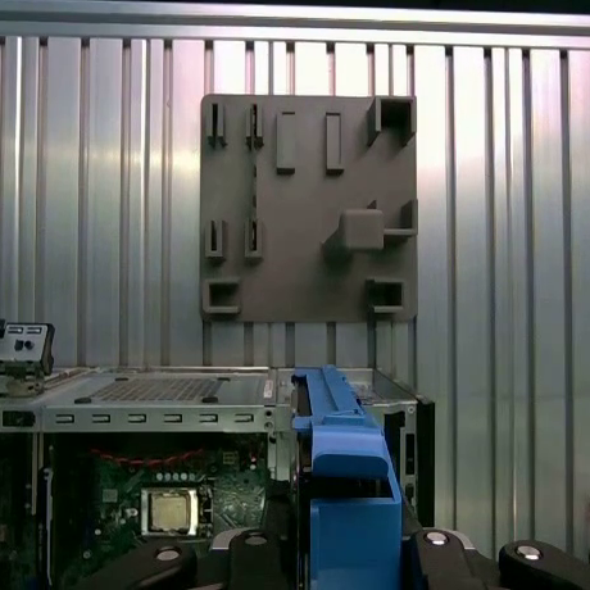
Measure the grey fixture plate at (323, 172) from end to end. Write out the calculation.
Real size ~ 21.5 cm
Endpoints: (309, 96), (309, 321)
Apparent size = 321 - 96 = 225 px
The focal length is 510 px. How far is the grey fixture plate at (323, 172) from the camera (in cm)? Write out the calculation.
Distance = focal length * real size / apparent size = 510 * 21.5 / 225 = 48.7 cm
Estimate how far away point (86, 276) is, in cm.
48.0
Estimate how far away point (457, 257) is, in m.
0.501
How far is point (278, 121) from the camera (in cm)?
47.7
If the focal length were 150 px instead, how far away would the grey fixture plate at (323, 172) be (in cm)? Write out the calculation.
Distance = focal length * real size / apparent size = 150 * 21.5 / 225 = 14.3 cm
